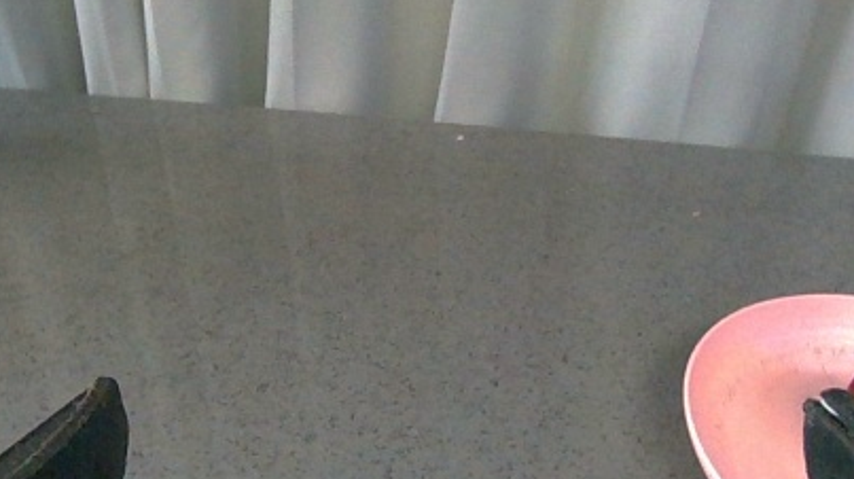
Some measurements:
> What planar nudge makes the fingers point straight at the plate near 753,418?
Right 181 mm, down 224 mm.
> By how much should the gripper move forward to bring its tips level with the plate near 753,418?
246 mm.
